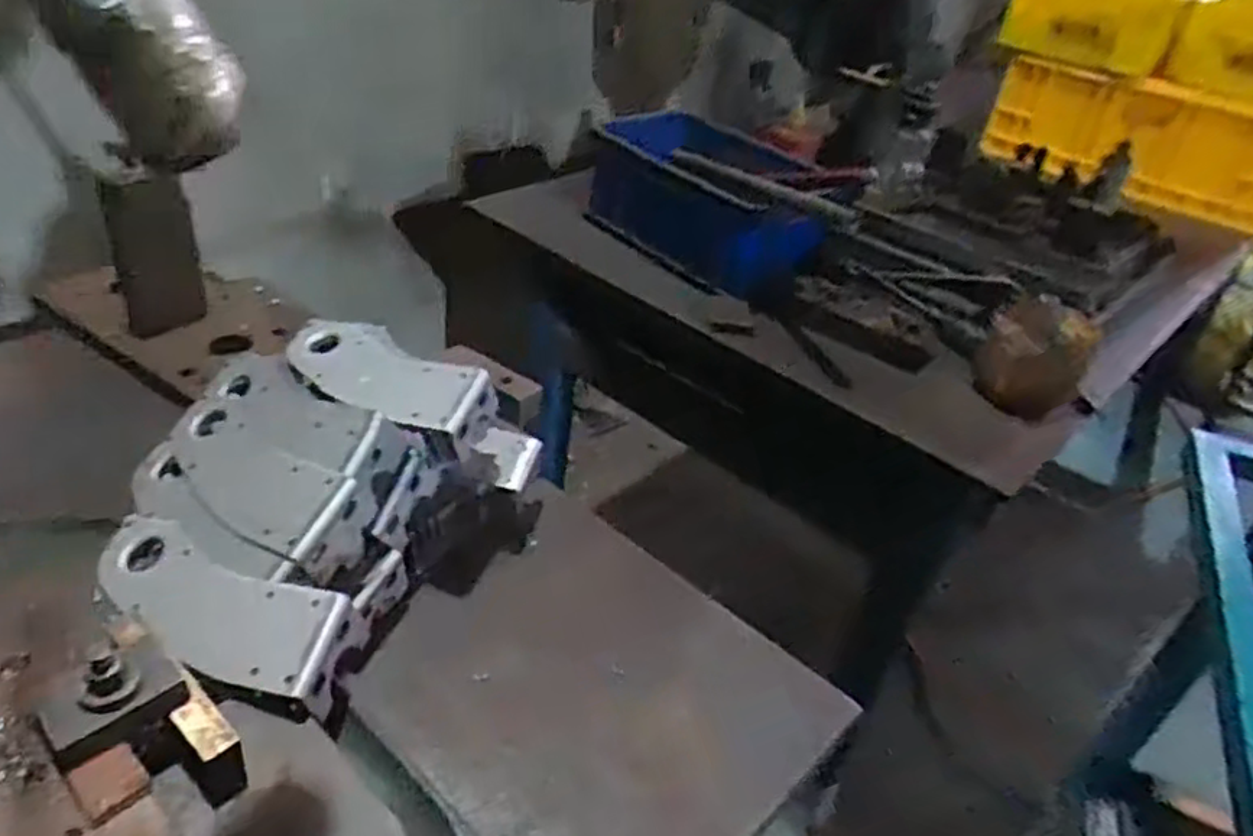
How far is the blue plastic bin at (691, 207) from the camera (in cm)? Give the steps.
Edge pixels: (597, 130), (824, 240)
Real span ≈ 33.9 cm
Span in pixels = √((824 − 597)² + (240 − 130)²) = 252 px
Focal length ≈ 870 px
Distance from the camera = focal length × real span / span in pixels = 870 × 33.9 / 252 = 117.0 cm
